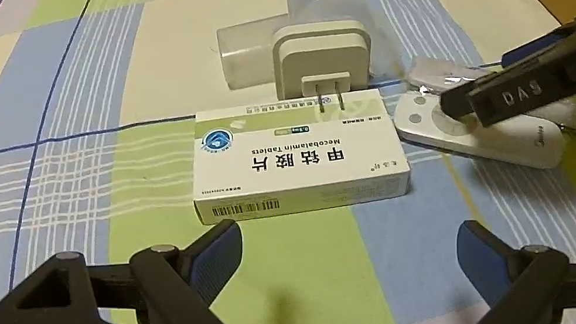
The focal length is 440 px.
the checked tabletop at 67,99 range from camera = 0.294 metres
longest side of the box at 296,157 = 0.118 metres
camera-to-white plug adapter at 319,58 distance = 0.261 metres
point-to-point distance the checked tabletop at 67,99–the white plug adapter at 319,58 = 0.210 metres
